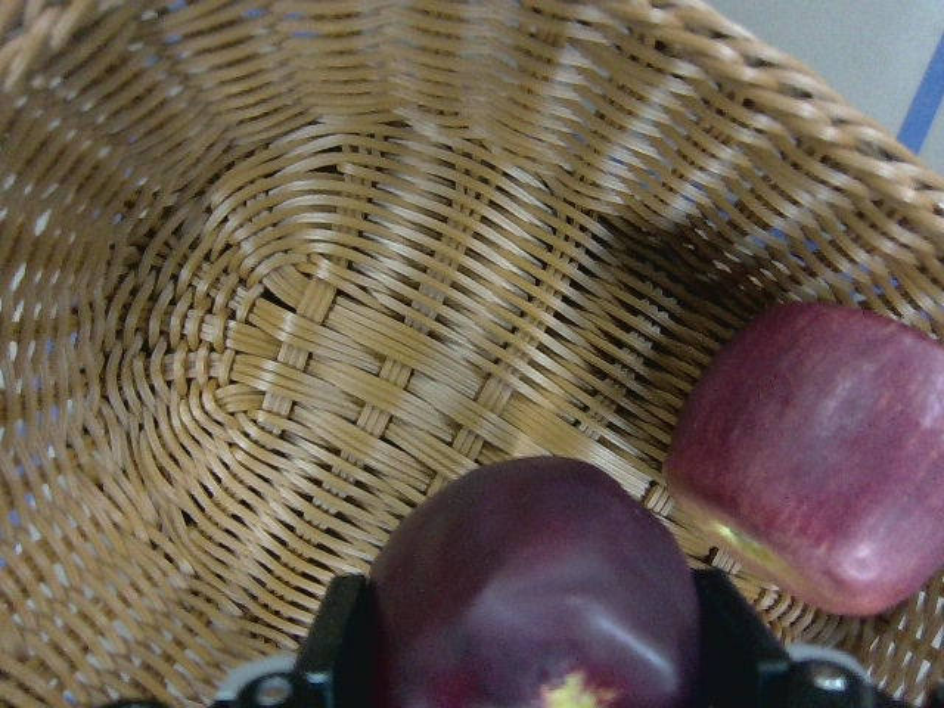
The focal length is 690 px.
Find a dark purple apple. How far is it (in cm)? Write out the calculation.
Location: (804, 460)
Edges: (804, 304), (804, 599)
Size in pixels = 599 - 304 = 295 px
True size ≈ 7.9 cm
Distance = focal length * true size / size in pixels = 690 * 7.9 / 295 = 18.5 cm
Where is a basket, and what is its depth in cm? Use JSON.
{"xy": [342, 254], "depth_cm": 20.8}
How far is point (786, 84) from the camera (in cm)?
16.5
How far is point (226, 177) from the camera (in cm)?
20.2
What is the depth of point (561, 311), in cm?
21.8
